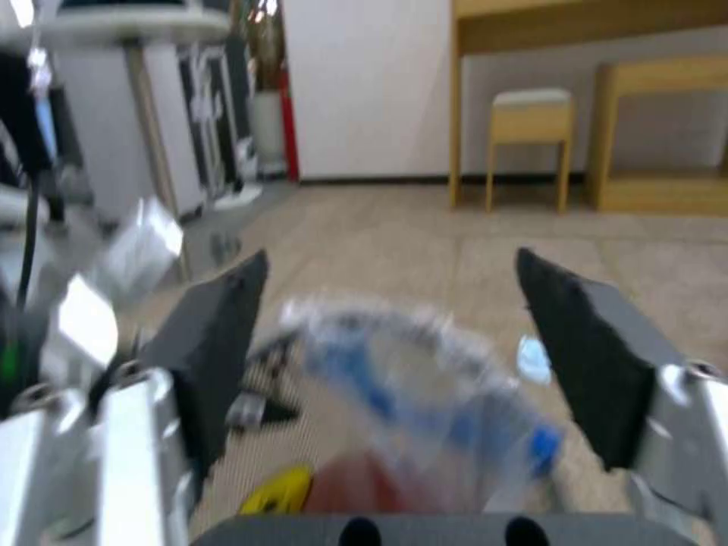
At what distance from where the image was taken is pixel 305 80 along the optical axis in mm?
2369

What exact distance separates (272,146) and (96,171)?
1085 millimetres

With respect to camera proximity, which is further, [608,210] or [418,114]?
[418,114]

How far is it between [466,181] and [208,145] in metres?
1.653

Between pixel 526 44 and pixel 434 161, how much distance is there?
2.172ft

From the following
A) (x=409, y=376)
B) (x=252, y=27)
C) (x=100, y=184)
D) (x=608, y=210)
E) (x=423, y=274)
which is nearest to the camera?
(x=409, y=376)

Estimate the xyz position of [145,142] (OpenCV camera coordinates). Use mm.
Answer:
(-903, -398, 1497)

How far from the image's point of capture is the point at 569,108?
1594 millimetres

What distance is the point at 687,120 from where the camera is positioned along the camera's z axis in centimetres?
186.4

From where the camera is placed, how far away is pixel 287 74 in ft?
7.934

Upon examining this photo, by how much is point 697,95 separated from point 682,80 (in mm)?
472

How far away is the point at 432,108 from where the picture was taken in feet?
7.151

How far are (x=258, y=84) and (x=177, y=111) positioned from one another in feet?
2.393

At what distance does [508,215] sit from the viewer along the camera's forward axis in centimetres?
176.8

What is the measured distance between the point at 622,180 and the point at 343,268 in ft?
4.332

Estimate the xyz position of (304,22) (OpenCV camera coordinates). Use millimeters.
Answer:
(-382, -1159, 2274)

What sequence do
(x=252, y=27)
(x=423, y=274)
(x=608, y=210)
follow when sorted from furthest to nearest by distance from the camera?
(x=252, y=27) > (x=608, y=210) > (x=423, y=274)

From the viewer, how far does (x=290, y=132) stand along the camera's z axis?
2.538 metres

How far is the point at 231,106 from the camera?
2.533 metres

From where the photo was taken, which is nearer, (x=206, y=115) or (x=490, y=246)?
(x=490, y=246)

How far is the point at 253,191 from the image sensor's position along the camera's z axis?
2.534m

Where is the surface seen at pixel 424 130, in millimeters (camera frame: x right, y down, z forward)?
(351, -641, 2230)

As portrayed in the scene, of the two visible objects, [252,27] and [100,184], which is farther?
[252,27]
